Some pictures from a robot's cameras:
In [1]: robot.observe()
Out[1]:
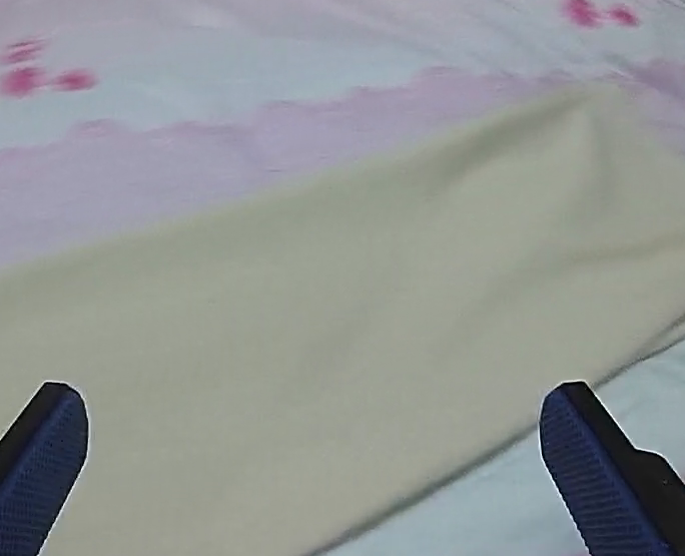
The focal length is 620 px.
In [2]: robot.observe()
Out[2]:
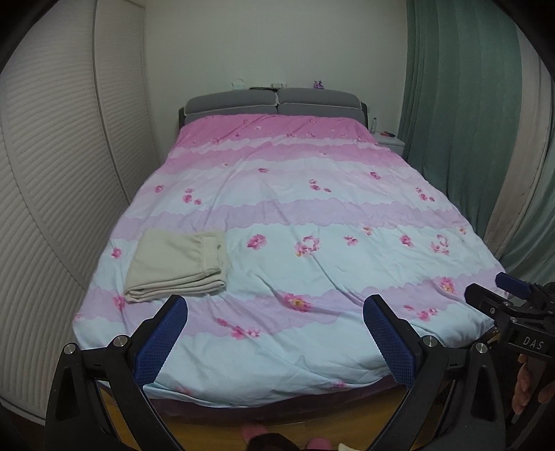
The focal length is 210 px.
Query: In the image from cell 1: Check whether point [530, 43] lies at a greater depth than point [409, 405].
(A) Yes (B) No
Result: A
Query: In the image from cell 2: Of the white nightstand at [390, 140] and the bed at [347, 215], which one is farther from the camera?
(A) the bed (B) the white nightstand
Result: B
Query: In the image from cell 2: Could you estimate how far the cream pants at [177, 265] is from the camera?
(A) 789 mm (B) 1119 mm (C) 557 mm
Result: C
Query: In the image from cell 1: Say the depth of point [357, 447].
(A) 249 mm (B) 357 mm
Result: B
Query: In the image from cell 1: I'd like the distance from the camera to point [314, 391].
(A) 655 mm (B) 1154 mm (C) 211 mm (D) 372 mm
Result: D
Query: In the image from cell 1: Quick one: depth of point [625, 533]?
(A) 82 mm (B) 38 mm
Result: A
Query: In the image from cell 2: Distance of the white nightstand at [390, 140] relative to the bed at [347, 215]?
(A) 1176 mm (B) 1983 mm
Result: B
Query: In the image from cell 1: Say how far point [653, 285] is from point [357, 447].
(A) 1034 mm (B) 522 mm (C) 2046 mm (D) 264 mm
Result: D
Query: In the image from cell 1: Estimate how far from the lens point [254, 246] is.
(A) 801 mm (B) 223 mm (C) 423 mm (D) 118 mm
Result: C
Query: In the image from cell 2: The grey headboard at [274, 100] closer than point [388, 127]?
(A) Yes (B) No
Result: A
